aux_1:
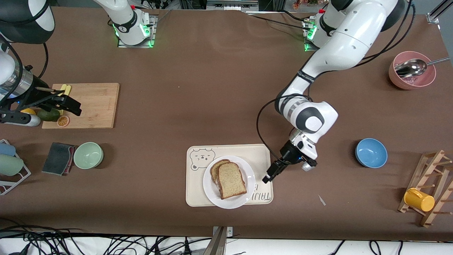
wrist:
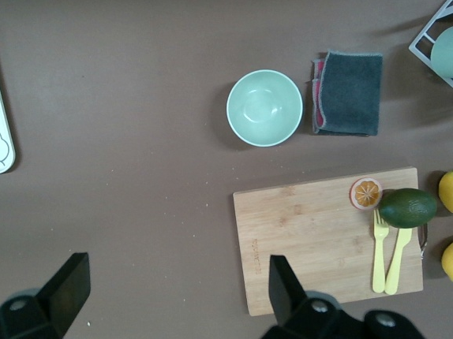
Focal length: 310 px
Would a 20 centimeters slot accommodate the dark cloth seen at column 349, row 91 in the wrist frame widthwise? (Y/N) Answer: Y
